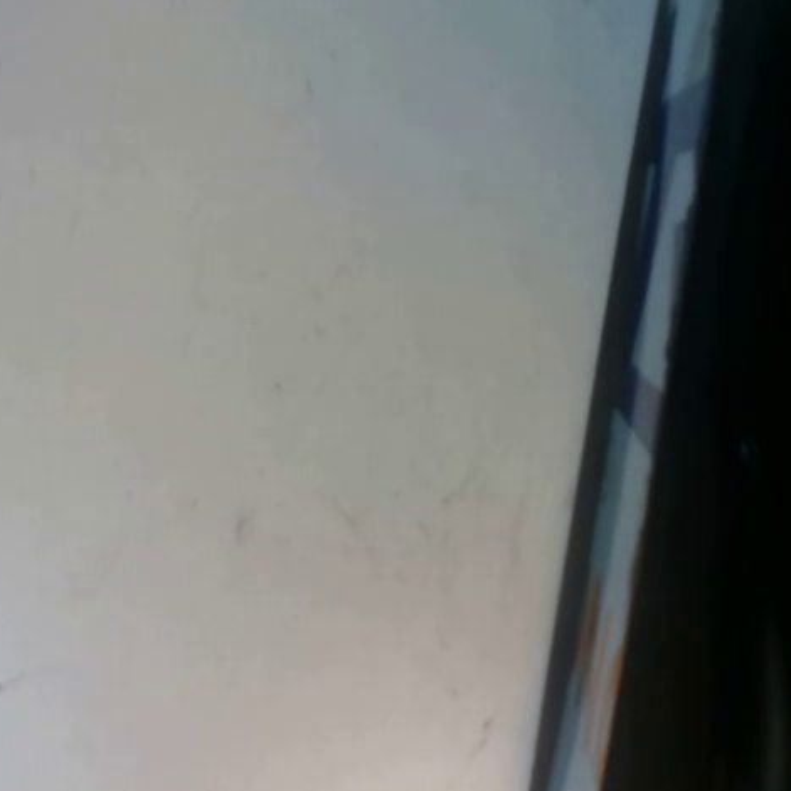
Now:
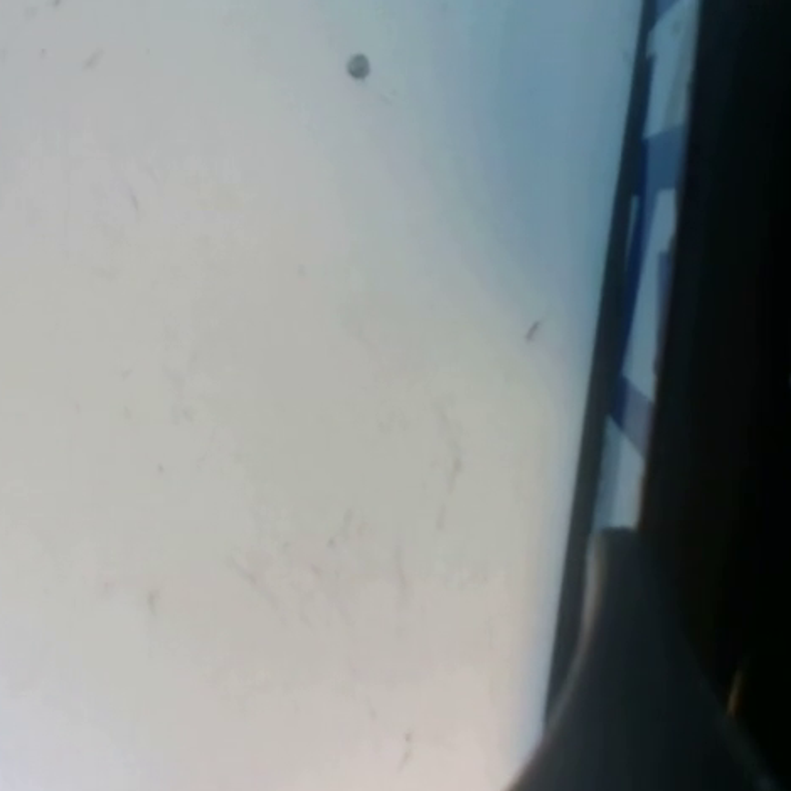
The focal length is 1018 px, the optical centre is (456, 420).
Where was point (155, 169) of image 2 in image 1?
[338, 55]
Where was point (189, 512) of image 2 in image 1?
[299, 439]
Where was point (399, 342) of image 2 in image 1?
[565, 294]
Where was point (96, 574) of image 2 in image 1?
[186, 489]
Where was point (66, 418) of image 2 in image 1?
[186, 313]
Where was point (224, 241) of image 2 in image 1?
[397, 149]
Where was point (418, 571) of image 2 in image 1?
[534, 546]
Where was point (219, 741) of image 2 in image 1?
[283, 691]
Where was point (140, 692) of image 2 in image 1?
[208, 624]
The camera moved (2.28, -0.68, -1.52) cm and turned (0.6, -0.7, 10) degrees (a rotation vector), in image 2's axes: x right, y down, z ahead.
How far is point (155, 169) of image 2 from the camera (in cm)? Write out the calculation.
In image 1: (338, 55)
Lens distortion: small
With the camera's turn undone = (338, 55) rotated by (-0.6, 0.7, -10) degrees = (291, 92)
Disparity in x = 291 - 155 = 136 px
Pixels from centre = 291 - 456 = -165 px
Depth = (focal length · move right - pixels from centre · move ahead) / disparity = (1018 · 2.28 - (-165) · (-1.52)) / 136 = (2321.04 - 250.8) / 136 = 2070.24 / 136 = 15.2 cm
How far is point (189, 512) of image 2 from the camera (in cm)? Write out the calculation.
In image 1: (299, 439)
Lens distortion: small
With the camera's turn undone = (299, 439) rotated by (-0.6, 0.7, -10) degrees = (318, 475)
Disparity in x = 318 - 189 = 129 px
Pixels from centre = 318 - 456 = -138 px
Depth = (focal length · move right - pixels from centre · move ahead) / disparity = (1018 · 2.28 - (-138) · (-1.52)) / 129 = (2321.04 - 209.76) / 129 = 2111.28 / 129 = 16.4 cm
